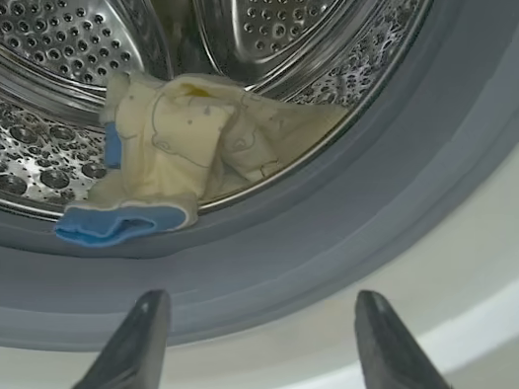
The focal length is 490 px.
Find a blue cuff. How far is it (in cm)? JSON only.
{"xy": [92, 228], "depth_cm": 25.3}
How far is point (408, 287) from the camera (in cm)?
23.8
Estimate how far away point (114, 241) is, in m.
0.254
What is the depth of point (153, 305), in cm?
10.3
